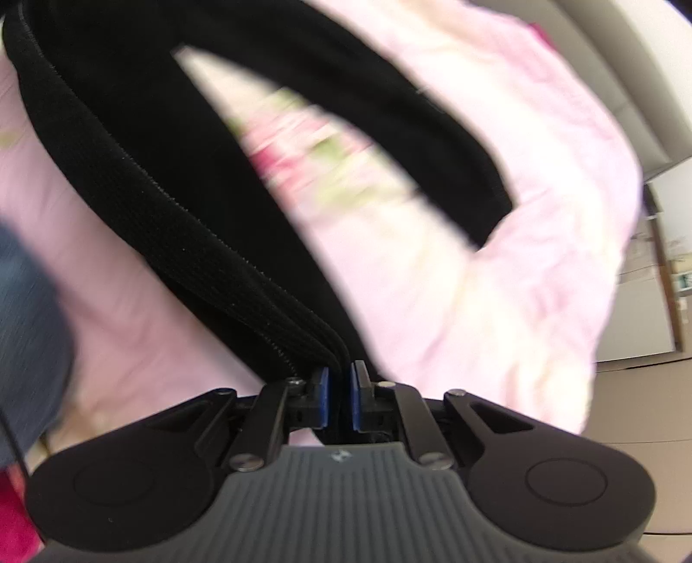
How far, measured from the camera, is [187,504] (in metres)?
0.042

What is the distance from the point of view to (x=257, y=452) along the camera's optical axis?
0.197ft

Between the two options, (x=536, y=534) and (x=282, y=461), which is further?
(x=282, y=461)

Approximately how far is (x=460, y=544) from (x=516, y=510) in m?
0.013

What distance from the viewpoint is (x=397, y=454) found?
5.8cm

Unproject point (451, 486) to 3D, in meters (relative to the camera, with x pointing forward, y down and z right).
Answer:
(0.048, 0.034, 0.019)

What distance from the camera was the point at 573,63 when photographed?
25.50 inches

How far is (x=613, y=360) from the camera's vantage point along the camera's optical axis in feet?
4.258

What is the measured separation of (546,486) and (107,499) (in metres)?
0.081

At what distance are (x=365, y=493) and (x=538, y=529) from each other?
0.031 metres

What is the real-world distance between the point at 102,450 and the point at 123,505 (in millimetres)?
20

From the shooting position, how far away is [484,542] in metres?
0.034

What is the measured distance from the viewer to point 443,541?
0.036m

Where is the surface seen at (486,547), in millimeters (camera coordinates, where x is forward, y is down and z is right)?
(33, 38, 21)

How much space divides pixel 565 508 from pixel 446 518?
23 mm

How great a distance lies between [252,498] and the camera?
0.150ft

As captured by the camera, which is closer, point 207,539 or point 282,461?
point 207,539

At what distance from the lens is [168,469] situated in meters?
0.050

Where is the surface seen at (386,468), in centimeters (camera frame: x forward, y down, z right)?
(5.4, 3.3, 0.8)
